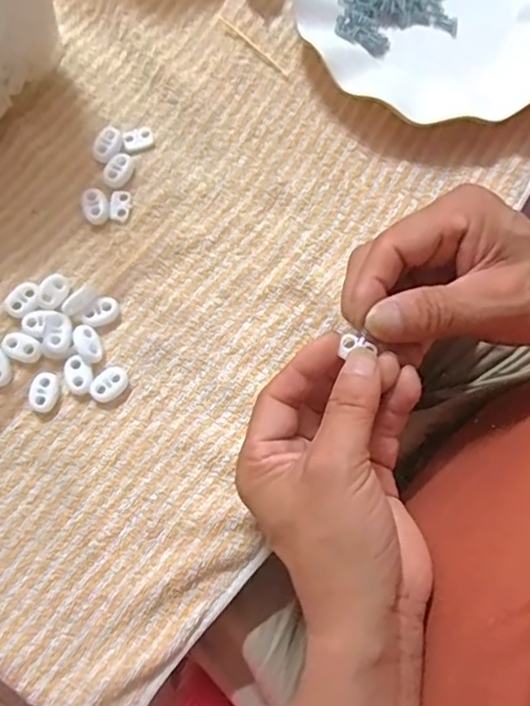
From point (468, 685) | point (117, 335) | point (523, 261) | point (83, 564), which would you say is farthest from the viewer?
point (117, 335)

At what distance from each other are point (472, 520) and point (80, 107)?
1.096 feet

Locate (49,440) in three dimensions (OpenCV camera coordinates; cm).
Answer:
(-12.1, 4.9, 32.6)

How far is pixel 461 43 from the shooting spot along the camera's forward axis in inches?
15.40

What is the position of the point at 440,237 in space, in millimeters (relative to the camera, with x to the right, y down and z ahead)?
(81, -52, 276)

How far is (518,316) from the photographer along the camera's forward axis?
26.8cm

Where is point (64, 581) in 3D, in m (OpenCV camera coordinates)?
(-0.107, 0.122, 0.304)

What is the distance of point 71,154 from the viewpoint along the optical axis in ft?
1.22

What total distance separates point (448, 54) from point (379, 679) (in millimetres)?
366

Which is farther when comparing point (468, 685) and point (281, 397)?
point (281, 397)

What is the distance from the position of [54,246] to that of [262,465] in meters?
0.19

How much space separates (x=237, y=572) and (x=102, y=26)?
0.35 metres

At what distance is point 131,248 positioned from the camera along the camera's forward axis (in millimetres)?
357

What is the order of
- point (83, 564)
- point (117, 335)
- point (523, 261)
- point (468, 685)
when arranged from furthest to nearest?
point (117, 335) > point (83, 564) > point (523, 261) > point (468, 685)

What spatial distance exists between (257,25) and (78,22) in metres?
0.12

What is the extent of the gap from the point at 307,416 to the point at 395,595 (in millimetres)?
99

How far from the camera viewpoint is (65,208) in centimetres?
36.5

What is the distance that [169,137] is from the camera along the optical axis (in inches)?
14.88

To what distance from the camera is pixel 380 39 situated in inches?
15.33

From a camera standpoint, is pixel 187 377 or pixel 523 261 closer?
pixel 523 261

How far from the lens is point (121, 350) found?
1.113ft

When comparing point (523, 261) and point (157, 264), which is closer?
point (523, 261)

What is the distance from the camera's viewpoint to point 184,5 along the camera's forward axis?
0.40m
